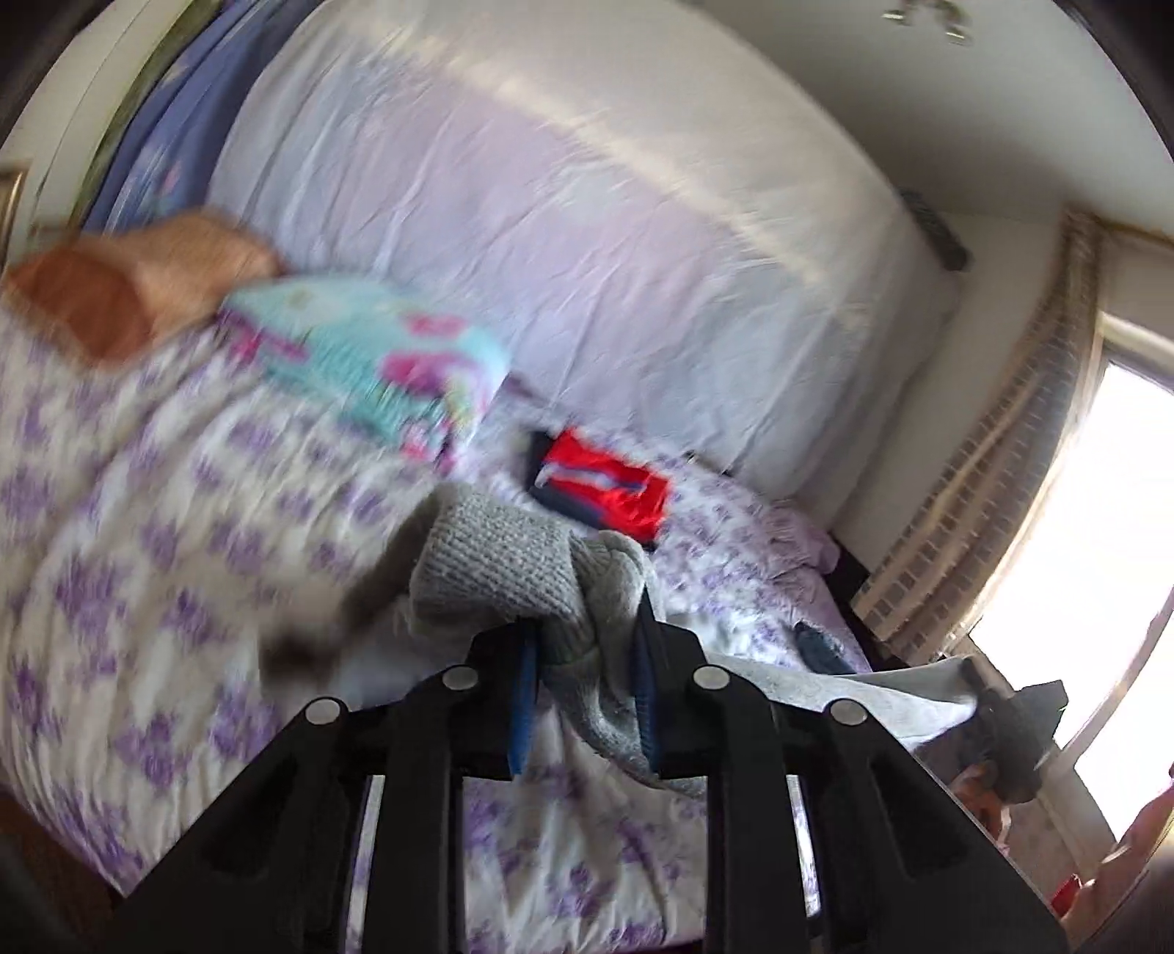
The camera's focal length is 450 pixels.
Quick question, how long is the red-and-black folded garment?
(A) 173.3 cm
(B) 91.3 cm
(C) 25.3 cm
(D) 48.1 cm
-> C
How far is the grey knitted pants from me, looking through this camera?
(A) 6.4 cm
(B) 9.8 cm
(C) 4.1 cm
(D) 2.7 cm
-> B
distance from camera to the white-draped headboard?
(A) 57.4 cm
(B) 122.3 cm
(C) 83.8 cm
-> C
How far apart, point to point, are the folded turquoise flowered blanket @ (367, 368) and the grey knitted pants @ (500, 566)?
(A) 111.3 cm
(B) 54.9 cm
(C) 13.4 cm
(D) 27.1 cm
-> B
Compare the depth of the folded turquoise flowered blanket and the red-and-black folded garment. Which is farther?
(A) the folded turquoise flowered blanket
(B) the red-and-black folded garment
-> B
